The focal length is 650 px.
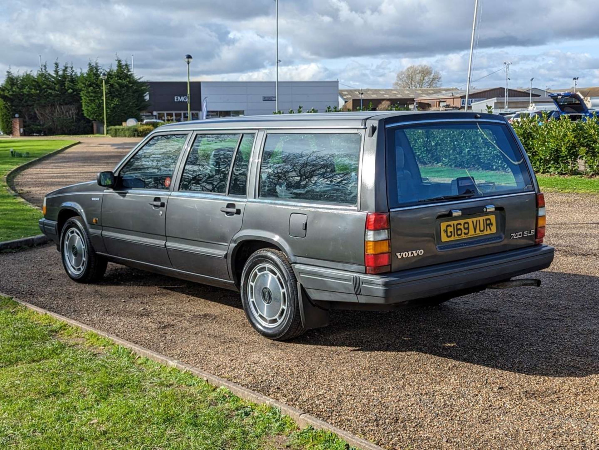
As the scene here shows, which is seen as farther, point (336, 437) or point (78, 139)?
point (78, 139)

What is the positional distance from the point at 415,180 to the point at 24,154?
29683 mm

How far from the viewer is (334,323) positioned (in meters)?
5.73

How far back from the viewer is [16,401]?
4.06 m

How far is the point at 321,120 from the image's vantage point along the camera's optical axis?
5.02 meters

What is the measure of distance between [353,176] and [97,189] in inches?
134

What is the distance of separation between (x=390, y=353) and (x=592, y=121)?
47.6 ft

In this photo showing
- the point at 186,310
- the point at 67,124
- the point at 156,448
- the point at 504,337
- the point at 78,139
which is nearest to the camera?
the point at 156,448

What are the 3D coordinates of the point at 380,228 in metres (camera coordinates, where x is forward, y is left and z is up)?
(4.45, -0.55, -0.02)

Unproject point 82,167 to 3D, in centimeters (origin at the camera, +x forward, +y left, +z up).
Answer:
(2394, 794, 209)

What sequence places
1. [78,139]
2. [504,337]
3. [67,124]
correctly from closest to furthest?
[504,337]
[78,139]
[67,124]

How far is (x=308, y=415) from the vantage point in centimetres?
371

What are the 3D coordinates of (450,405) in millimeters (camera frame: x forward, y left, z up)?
(3982, -923, -1098)

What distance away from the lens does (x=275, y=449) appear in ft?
11.3

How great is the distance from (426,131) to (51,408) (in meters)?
3.20

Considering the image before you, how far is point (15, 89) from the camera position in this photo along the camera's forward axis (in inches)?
2660

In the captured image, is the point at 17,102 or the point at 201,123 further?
the point at 17,102

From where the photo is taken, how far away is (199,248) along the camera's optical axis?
18.7ft

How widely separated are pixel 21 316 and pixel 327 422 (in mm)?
3449

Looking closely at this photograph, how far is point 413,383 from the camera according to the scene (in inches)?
171

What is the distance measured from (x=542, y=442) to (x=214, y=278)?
3081 millimetres

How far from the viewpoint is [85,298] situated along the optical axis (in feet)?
21.9
